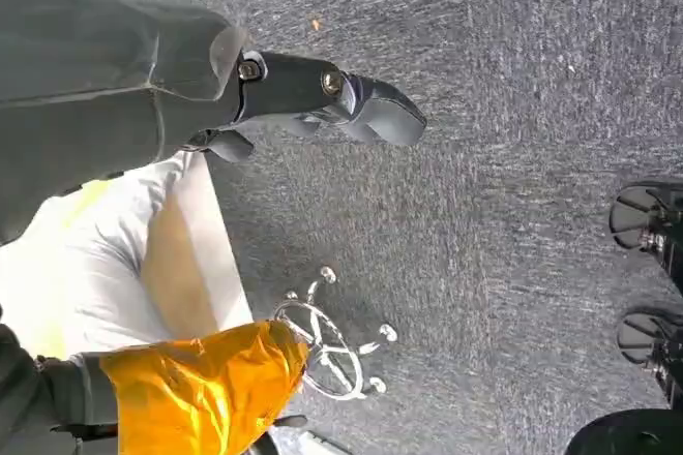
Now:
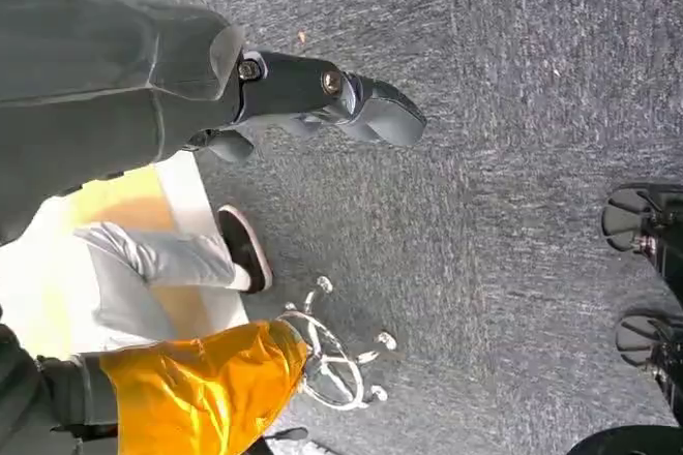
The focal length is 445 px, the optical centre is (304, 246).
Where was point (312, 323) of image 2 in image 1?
[313, 312]
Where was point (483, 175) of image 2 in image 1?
[493, 169]
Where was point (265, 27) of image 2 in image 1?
[279, 14]
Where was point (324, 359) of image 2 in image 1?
[325, 349]
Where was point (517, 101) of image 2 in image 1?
[530, 96]
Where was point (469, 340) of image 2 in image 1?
[470, 334]
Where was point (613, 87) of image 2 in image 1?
[627, 84]
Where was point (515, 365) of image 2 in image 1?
[515, 360]
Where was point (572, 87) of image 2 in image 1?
[586, 83]
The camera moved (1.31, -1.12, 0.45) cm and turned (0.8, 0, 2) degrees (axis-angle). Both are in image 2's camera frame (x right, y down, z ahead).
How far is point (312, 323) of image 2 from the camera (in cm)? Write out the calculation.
Same point in image 1: (313, 312)
Lens distortion: small
With the camera's turn undone = (313, 312) rotated by (-0.8, 0, -2) degrees = (315, 318)
Shift in y = 318 − 323 = -5 px, too small to triangulate
Depth ≈ 132.3 cm
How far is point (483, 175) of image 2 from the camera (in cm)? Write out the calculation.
Same point in image 1: (493, 169)
Lens distortion: small
With the camera's turn undone = (493, 169) rotated by (-0.8, 0, -2) degrees = (490, 169)
Shift in x = 490 − 483 = 7 px, too small to triangulate
Depth ≈ 77.8 cm
